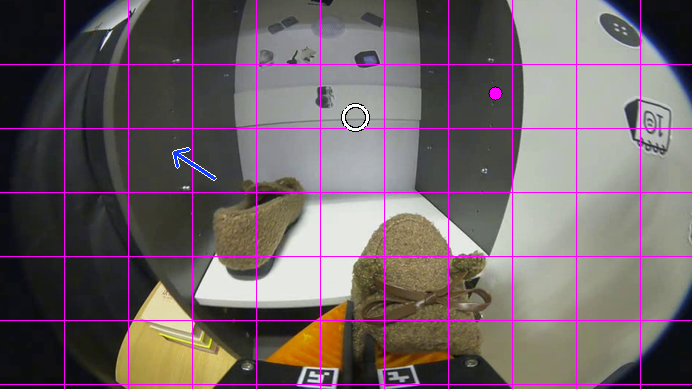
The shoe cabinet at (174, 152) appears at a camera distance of 19.1 cm.
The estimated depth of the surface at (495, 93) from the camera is 20.7 cm.
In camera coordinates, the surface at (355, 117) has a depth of 40.6 cm.
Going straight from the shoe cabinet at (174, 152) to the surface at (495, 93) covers 34.2 cm.
